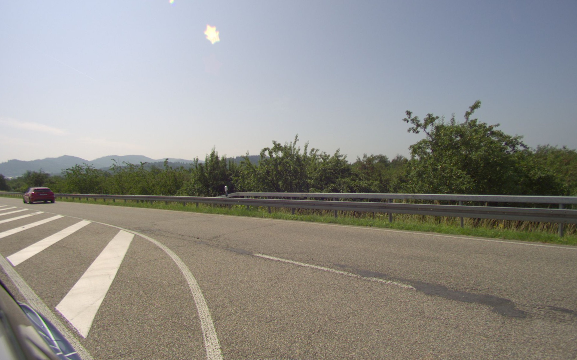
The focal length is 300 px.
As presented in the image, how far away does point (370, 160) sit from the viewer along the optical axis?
32661 mm

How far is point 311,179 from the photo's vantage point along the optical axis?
1721cm

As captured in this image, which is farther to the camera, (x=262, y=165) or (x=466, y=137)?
(x=262, y=165)

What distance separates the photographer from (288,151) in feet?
59.8

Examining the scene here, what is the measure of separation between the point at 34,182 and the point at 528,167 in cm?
9316

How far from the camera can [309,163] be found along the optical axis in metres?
20.4

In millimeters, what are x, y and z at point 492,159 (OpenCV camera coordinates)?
(8007, -725, 11522)

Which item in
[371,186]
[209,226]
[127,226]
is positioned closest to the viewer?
[209,226]

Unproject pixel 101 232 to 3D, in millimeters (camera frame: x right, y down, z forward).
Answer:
(-6190, 1765, 10172)

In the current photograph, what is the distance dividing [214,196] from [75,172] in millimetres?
37687

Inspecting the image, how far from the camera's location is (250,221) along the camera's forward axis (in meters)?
11.9

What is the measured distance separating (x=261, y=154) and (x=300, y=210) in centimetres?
630

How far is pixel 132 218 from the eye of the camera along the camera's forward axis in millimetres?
14816

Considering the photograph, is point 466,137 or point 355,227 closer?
point 355,227

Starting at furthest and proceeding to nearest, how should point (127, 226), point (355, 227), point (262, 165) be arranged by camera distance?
point (262, 165) → point (127, 226) → point (355, 227)

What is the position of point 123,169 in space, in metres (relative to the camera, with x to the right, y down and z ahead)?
(-19.88, -1.12, 37.08)

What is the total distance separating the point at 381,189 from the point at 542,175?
25.8 feet

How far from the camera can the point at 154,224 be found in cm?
1200

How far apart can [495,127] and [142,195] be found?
30.7 m

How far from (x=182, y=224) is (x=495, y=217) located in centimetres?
1004

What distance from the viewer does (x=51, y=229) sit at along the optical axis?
11447 millimetres

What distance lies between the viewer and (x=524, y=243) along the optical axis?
634 centimetres

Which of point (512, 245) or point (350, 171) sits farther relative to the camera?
point (350, 171)
